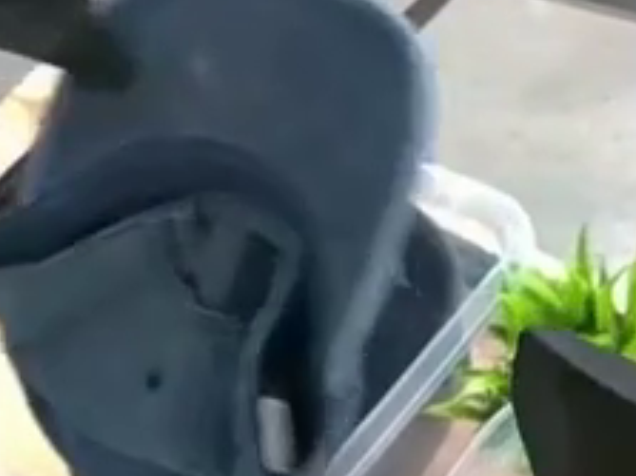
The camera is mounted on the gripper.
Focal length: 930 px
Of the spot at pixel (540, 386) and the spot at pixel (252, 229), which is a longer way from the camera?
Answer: the spot at pixel (252, 229)
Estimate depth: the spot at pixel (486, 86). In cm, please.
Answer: 190.3 centimetres
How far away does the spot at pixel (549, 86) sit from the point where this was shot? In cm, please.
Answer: 185.8 centimetres
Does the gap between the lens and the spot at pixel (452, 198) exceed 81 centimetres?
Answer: no
